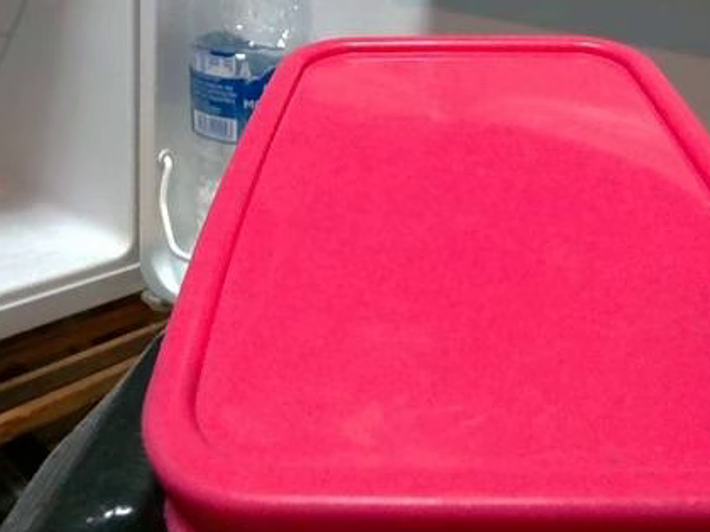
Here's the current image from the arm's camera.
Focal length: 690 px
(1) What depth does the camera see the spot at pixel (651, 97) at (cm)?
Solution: 8.5 cm
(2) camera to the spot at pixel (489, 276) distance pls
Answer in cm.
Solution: 6.5 cm
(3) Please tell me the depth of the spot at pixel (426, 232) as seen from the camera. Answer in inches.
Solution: 2.7 in
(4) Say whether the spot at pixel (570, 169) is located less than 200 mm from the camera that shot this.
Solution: yes
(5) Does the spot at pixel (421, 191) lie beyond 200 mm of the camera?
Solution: no
